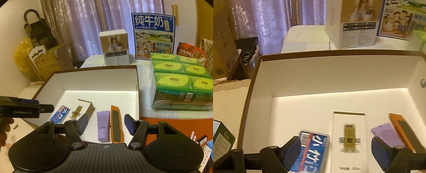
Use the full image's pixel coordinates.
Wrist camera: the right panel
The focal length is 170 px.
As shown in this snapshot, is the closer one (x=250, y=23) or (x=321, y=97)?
(x=321, y=97)

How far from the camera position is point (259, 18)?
4.632 ft

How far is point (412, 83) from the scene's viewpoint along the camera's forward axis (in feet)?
1.196

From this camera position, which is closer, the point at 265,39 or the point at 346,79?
the point at 346,79

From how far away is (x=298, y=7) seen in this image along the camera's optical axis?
128.4 cm

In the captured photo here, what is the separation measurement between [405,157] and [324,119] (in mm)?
261

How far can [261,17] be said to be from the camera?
140.8cm

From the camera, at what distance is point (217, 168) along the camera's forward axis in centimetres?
6.7

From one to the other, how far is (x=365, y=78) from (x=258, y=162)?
310mm

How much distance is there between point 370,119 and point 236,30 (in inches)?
63.50

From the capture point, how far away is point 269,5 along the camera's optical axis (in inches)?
52.26

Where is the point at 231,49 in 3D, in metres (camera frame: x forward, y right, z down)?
(1.025, -0.609, -0.262)

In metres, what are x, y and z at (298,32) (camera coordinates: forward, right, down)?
(0.590, -0.080, -0.197)

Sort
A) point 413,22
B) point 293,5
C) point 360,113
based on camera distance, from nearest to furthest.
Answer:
1. point 360,113
2. point 413,22
3. point 293,5

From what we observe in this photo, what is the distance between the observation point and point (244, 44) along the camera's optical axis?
140.5cm

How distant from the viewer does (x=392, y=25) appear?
538 millimetres

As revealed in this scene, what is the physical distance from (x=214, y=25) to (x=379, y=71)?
892 millimetres
